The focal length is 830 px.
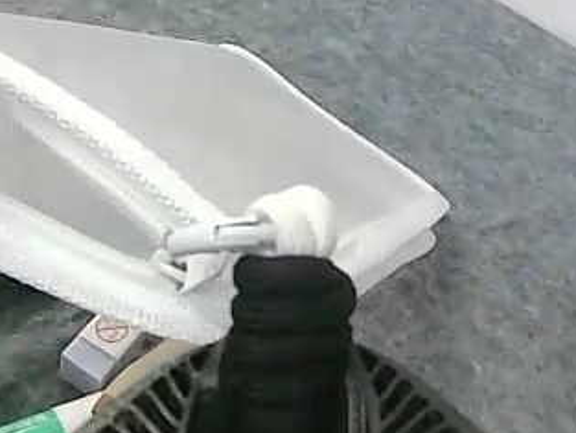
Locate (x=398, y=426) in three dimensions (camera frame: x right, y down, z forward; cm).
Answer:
(1.4, 2.7, 10.7)

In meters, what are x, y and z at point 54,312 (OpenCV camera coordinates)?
(-0.082, 0.033, 0.298)

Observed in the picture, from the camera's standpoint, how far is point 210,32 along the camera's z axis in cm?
45.9

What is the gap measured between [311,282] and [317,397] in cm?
1.7

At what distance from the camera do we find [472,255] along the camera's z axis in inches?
14.89

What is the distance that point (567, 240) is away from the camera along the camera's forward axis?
0.39 metres

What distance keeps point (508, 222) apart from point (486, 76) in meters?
0.11

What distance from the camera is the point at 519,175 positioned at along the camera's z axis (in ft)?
1.37

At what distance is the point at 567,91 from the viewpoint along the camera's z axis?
46.8 cm

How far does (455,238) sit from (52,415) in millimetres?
200

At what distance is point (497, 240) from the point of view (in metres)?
0.39

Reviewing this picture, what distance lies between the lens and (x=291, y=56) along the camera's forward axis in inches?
17.99

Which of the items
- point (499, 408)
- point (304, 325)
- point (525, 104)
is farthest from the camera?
point (525, 104)

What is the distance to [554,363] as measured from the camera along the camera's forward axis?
0.35 metres

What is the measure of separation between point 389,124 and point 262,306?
32.5 centimetres

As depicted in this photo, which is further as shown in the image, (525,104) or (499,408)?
(525,104)

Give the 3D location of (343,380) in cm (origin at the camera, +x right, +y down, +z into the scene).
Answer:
(0.8, 2.4, 12.4)

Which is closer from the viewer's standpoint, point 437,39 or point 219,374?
point 219,374

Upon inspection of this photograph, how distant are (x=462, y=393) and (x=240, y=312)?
227 millimetres

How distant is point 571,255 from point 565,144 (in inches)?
3.06

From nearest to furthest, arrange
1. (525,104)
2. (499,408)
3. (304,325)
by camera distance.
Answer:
(304,325) → (499,408) → (525,104)

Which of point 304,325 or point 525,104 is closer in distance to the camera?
point 304,325

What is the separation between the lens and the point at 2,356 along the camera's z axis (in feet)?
0.92
